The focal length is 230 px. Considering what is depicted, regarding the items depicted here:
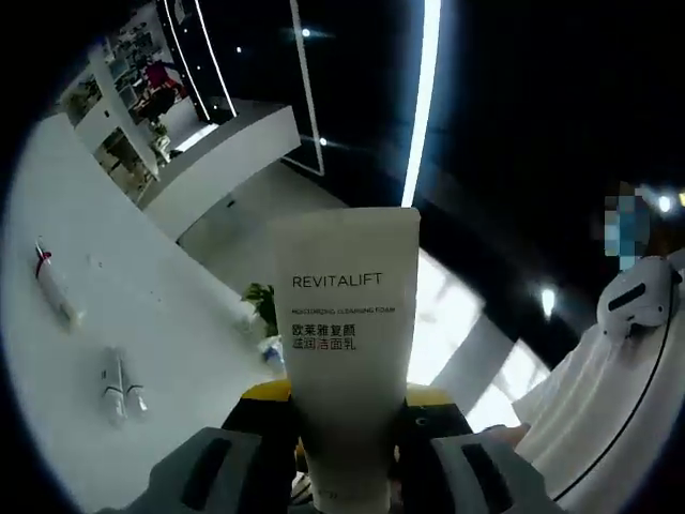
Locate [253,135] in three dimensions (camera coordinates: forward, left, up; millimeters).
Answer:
(2129, 1169, 1726)

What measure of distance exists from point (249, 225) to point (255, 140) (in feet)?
4.002

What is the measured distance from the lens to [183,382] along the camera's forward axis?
0.345 m

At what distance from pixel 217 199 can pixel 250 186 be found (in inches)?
37.33

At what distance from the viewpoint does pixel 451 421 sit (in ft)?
0.222

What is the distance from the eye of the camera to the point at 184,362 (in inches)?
15.94

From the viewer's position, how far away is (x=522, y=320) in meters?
2.454

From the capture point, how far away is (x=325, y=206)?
10.315 feet

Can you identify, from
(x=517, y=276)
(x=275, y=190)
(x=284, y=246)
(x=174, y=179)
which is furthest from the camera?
(x=275, y=190)

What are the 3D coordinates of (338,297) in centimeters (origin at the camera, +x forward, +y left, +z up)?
(7.0, 0.4, -0.6)

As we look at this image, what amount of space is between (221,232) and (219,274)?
67.9 cm

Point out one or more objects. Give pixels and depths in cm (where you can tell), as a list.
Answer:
- counter (64, 364)
- REVITALIFT cleansing-foam tube (345, 343): 7.3 cm
- white red-banded tube (54, 295)

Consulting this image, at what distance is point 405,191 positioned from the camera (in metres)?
2.125

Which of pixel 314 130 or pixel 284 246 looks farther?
pixel 314 130

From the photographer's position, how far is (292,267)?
0.225ft

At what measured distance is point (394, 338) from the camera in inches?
2.87

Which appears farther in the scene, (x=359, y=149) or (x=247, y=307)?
(x=359, y=149)

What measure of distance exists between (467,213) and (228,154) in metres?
2.804
